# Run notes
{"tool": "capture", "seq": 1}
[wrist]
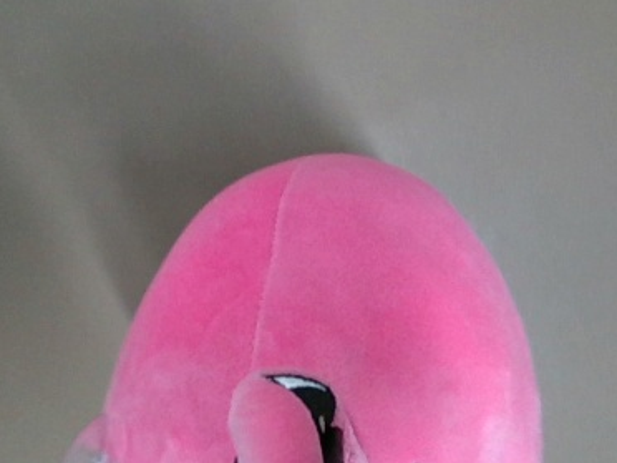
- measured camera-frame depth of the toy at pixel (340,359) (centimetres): 17.4
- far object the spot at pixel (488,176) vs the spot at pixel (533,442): spot at pixel (488,176)
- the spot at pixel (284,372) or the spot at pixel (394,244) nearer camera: spot at pixel (284,372)
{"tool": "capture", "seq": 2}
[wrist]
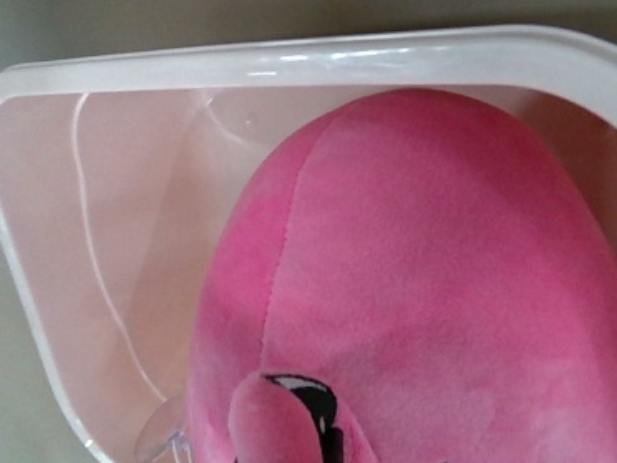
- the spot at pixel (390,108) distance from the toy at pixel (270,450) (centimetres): 11.5
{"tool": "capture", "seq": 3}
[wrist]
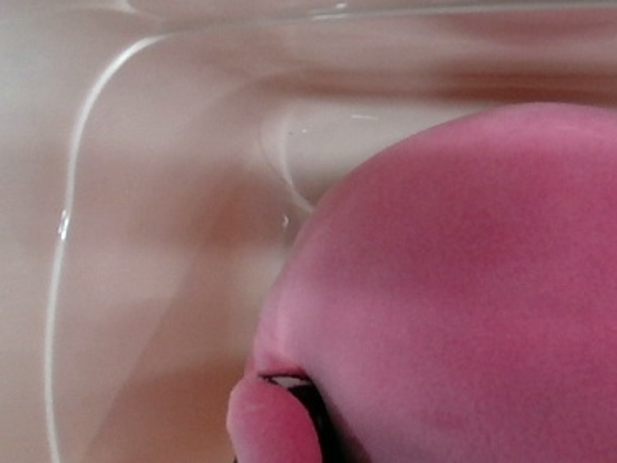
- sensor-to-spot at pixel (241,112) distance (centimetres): 24.3
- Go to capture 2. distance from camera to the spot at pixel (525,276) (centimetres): 17.3
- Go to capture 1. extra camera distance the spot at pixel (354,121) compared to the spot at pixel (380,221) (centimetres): 16.2
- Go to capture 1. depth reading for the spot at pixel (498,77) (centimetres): 36.5
